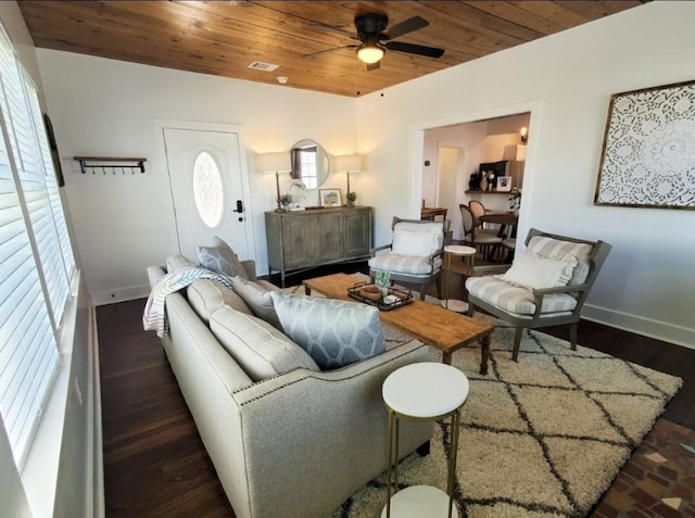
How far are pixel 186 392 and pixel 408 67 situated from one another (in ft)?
12.5

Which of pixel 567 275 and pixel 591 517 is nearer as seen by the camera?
pixel 591 517

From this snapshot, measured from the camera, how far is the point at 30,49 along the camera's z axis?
2637mm

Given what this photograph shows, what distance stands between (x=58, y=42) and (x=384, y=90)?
139 inches

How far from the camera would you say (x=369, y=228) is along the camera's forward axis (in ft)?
17.3

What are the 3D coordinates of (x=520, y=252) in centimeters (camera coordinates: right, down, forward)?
(166, -6, 322)

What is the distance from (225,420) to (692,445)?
2243 millimetres

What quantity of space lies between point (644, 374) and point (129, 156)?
492 centimetres

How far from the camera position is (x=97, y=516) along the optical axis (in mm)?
1312

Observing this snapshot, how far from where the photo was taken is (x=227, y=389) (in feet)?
3.56

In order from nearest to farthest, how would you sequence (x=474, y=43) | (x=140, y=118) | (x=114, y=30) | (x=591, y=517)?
(x=114, y=30)
(x=591, y=517)
(x=474, y=43)
(x=140, y=118)

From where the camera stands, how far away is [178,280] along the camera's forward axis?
2010mm

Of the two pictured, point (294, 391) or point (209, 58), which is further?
point (209, 58)

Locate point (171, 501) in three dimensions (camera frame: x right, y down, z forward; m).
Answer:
(-0.77, 1.05, 1.46)

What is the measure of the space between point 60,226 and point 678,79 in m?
4.54

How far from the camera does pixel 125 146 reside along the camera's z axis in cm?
359

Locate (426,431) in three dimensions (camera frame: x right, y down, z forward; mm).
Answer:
(377, 827, 1611)

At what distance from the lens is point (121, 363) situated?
8.27 ft

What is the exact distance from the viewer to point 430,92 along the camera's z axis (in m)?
4.12

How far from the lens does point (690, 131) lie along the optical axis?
7.74ft

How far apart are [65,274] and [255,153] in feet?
9.33

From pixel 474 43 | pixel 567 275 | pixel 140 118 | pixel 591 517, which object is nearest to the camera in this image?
pixel 591 517

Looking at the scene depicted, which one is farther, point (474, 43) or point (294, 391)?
point (474, 43)
